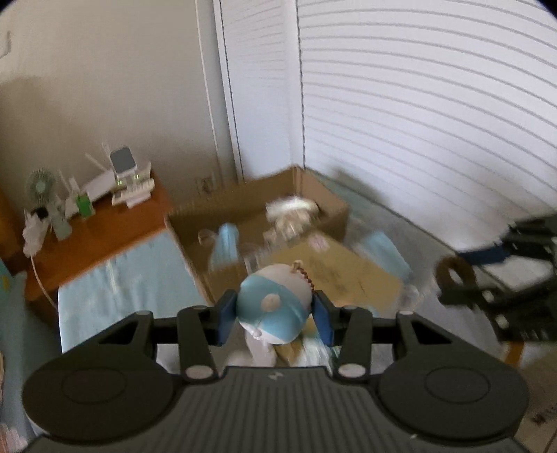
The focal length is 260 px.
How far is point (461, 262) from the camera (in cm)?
18.7
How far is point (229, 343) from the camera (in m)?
0.274
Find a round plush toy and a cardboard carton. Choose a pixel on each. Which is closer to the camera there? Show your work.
Round plush toy: at (273, 304), depth ≈ 12.6 cm
Cardboard carton: at (240, 205), depth ≈ 40.7 cm
Compare the depths: 12.6 < 40.7
Closer to the camera: round plush toy
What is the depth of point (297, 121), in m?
0.545
